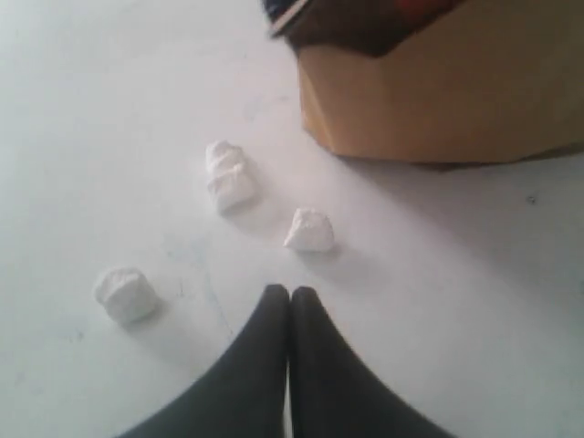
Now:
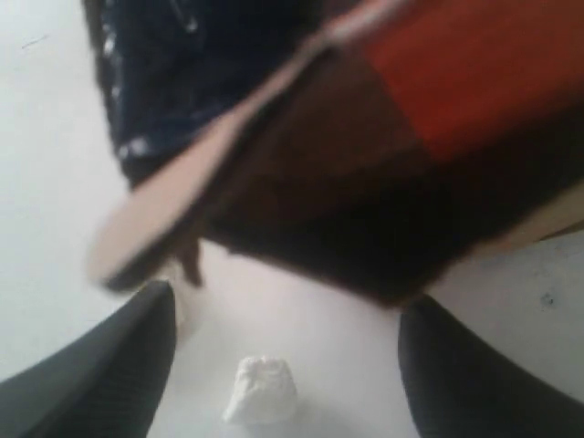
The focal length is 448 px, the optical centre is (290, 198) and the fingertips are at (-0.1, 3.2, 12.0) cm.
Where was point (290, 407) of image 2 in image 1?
[329, 240]
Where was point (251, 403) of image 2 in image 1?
[303, 234]
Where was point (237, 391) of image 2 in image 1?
[294, 226]
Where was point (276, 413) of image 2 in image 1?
[319, 243]
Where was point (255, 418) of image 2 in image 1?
[305, 246]
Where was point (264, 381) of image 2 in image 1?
[312, 222]
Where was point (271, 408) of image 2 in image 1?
[316, 239]
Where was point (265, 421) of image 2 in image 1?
[311, 249]
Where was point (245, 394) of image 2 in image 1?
[299, 228]
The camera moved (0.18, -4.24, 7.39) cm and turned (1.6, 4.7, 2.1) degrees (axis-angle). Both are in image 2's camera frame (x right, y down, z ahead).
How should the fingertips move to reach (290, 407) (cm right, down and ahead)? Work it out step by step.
Same point in image 1: (329, 240)
Lens distortion: small
Without the rotation = (329, 240) rotated by (-1.6, -4.7, -2.1) degrees = (294, 252)
Disparity in y = 252 - 407 = -155 px
Pixels from centre = 252 - 198 = 54 px
Depth = (focal length * move down - pixels from centre * move ahead) / disparity = (448 * (-4.24) - 54 * 7.39) / (-155) = (-1899.52 - 399.06) / (-155) = -2298.58 / (-155) = 14.8 cm
Right of the camera = (x - centre x) * depth / focal length = (290 - 290) * 14.8 / 448 = 0.0 cm
Down from the camera = (y - centre y) * depth / focal length = (407 - 198) * 14.8 / 448 = 6.9 cm
From the fingertips = (right, down, depth) - fingertips = (0.0, 6.9, 14.8) - (-0.1, 3.2, 12.0) = (0.1, 3.7, 2.8) cm
Between the fingers? no
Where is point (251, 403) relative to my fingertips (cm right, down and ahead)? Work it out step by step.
Same point in image 1: (303, 234)
Lens distortion: small
Without the rotation = (303, 234) rotated by (-1.6, -4.7, -2.1) degrees = (268, 247)
Disparity in y = 247 - 403 = -156 px
Pixels from centre = 247 - 198 = 49 px
Depth = (focal length * move down - pixels from centre * move ahead) / disparity = (448 * (-4.24) - 49 * 7.39) / (-156) = (-1899.52 - 362.11) / (-156) = -2261.63 / (-156) = 14.5 cm
Right of the camera = (x - centre x) * depth / focal length = (251 - 290) * 14.5 / 448 = -1.3 cm
Down from the camera = (y - centre y) * depth / focal length = (403 - 198) * 14.5 / 448 = 6.6 cm
From the fingertips = (right, down, depth) - fingertips = (-1.3, 6.6, 14.5) - (-0.1, 3.2, 12.0) = (-1.2, 3.4, 2.5) cm
Between the fingers? no
